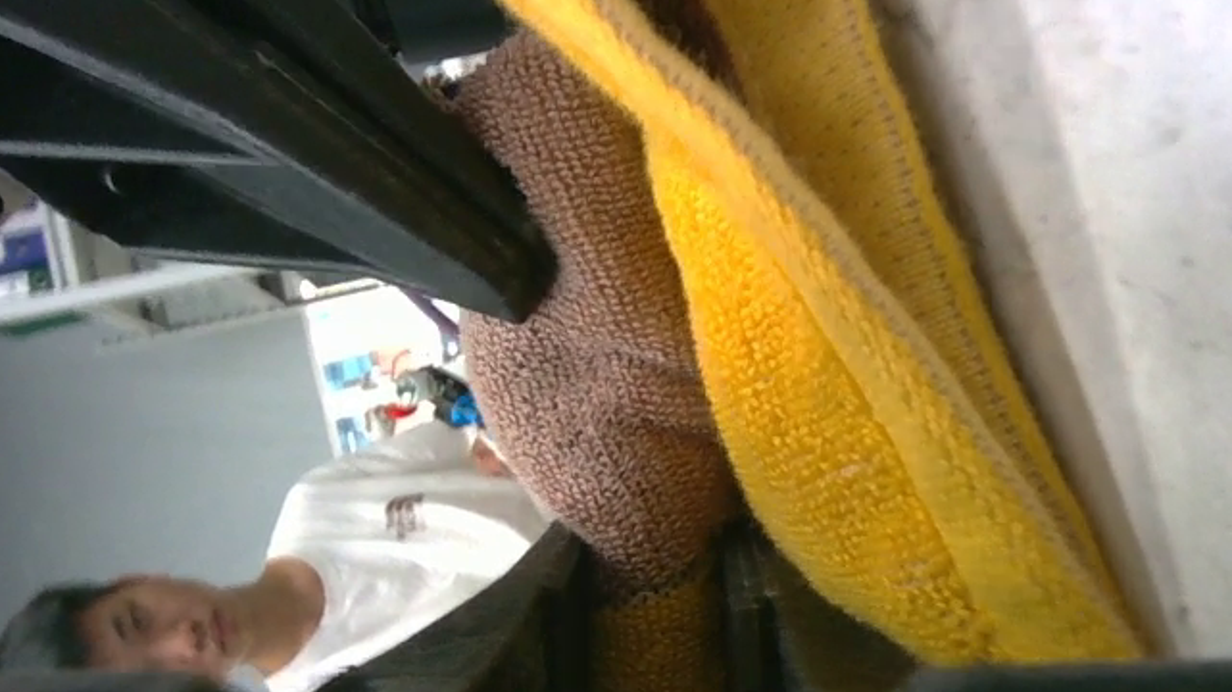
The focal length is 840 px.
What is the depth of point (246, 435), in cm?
232.7
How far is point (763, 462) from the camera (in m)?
0.10
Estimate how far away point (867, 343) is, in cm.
8.9
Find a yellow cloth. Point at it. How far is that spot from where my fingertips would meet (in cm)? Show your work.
Where the fingertips would meet: at (667, 520), depth ≈ 14.9 cm
Yellow cloth: at (900, 479), depth ≈ 9.3 cm
Forward = object depth - fingertip depth = 9.3 - 14.9 = -5.6 cm
Right of the fingertips ≈ 2.8 cm
Down from the fingertips ≈ -1.1 cm
Distance = √(forward² + right² + down²) = √((-5.6)² + 2.8² + (-1.1)²) = 6.4 cm
